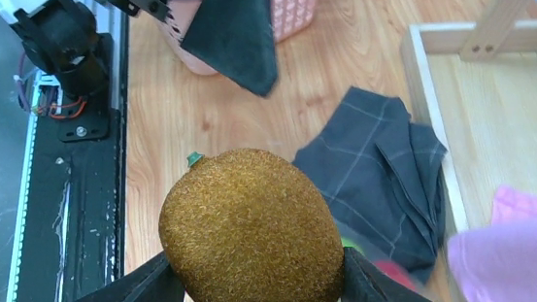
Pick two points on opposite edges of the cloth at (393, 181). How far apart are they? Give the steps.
True size ≈ 21.3 cm
Endpoints: (326, 124), (444, 225)
Size in the image = √((444 - 326)² + (225 - 124)²) = 155 px
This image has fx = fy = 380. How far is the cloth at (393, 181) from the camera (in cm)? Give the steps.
Depth = focal length · true size / size in the image = 380 · 21.3 / 155 = 52.2 cm
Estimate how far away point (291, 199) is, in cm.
11.6
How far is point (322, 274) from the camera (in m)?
0.118
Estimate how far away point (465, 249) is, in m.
0.288
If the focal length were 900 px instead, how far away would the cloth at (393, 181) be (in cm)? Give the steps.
Depth = focal length · true size / size in the image = 900 · 21.3 / 155 = 123.7 cm
